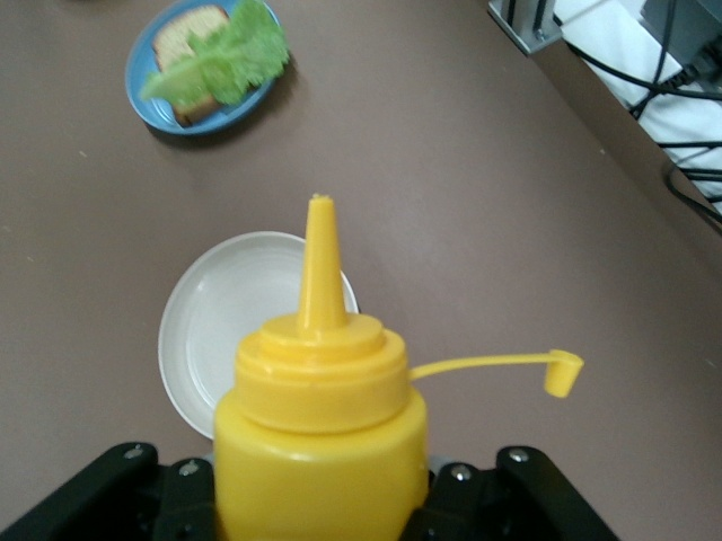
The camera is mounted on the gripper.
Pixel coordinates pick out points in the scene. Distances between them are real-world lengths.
Query: How distant is the spot at pixel 355,458 from the spot at pixel 40,224? Roughly is fine. Reply in plain English.
Result: A string stretched from the spot at pixel 40,224 to the spot at pixel 355,458 would measure 59 cm.
Query: How distant is the spot at pixel 158,68 from the spot at pixel 394,482? Roughly is fine. Reply in plain English.
Result: A string stretched from the spot at pixel 394,482 to the spot at pixel 158,68 would measure 58 cm.
Query: How distant is the spot at pixel 313,242 from the spot at pixel 417,512? Roughly is fine. Reply in plain English.
Result: A string stretched from the spot at pixel 417,512 to the spot at pixel 313,242 would measure 6 cm.
Query: What depth would a depth sensor at the camera report for the spot at pixel 417,512? Roughly is fine. Reply in plain English.
Result: The z-distance from the camera to the spot at pixel 417,512 is 9 cm.
